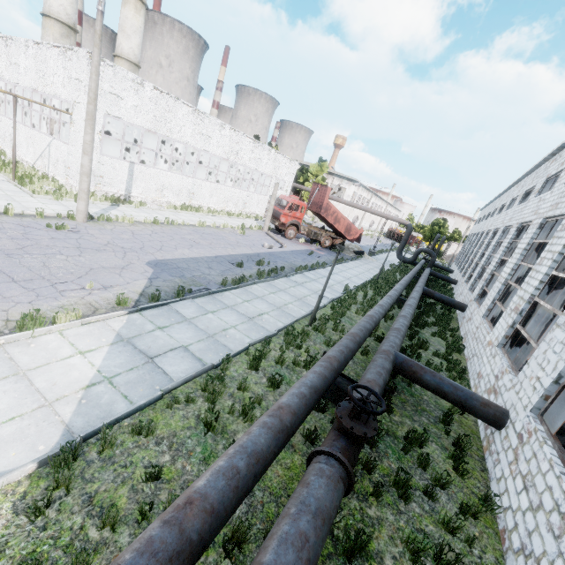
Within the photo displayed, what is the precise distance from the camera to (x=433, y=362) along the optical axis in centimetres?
1091

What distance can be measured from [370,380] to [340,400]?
117 cm

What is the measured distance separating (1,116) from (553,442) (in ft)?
114

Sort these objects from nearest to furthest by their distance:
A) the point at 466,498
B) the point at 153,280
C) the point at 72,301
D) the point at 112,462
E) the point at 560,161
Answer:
the point at 112,462 → the point at 466,498 → the point at 72,301 → the point at 153,280 → the point at 560,161

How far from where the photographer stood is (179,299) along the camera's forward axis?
9477 mm

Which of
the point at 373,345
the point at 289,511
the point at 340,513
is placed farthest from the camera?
the point at 373,345

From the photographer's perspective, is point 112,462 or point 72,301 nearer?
point 112,462

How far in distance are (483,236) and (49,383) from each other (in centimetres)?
3492

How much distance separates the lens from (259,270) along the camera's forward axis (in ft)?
46.9

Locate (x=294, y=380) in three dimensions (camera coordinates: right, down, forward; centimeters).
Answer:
(32, 265, 768)

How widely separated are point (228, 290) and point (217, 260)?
3.64 meters

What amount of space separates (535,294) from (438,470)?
23.3 feet

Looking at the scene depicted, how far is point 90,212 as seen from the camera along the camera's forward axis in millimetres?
15562

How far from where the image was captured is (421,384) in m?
7.91

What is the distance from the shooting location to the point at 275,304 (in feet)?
39.5

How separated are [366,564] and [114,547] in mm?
3521

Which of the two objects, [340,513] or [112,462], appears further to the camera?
[340,513]

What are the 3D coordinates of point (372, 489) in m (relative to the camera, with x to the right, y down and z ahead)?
(1.70, 3.93, 5.37)

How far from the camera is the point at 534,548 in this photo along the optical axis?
4457 millimetres

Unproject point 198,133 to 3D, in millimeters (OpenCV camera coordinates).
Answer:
(-6981, -12317, 23391)

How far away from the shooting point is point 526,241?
43.3ft

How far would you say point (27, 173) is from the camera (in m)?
18.5
